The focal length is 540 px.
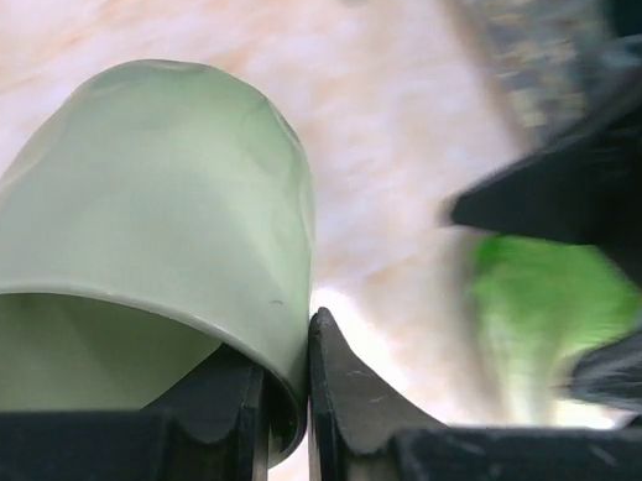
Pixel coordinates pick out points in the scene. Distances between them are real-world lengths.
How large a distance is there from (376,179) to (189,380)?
36.5 centimetres

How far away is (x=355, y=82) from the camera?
0.44 metres

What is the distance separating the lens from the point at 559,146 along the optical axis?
0.22 metres

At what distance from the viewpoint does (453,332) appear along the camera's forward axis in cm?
45.8

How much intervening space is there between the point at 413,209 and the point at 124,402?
1.109ft

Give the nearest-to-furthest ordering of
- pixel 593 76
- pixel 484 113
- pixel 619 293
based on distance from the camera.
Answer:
pixel 619 293
pixel 484 113
pixel 593 76

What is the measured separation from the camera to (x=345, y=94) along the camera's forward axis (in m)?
0.44

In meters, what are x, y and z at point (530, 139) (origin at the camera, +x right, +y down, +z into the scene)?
(0.189, -0.092, 0.499)

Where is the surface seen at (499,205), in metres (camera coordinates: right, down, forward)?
(0.075, -0.014, 0.231)

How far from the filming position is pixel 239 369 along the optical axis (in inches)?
3.75

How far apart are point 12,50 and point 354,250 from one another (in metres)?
0.28

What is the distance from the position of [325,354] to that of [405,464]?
0.219 feet

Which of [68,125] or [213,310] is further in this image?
[68,125]

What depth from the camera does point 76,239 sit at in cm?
9.0

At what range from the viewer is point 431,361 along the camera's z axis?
0.45 metres

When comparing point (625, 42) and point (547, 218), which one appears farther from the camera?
point (625, 42)

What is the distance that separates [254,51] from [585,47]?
1.092ft

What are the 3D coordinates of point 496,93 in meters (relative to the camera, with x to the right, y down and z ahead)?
(0.158, -0.133, 0.496)

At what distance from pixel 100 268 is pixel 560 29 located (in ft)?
1.80

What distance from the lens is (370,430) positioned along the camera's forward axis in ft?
0.23

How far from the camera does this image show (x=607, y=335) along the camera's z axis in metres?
0.40

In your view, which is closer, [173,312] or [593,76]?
[173,312]

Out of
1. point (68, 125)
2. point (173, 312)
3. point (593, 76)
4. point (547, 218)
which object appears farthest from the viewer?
point (593, 76)
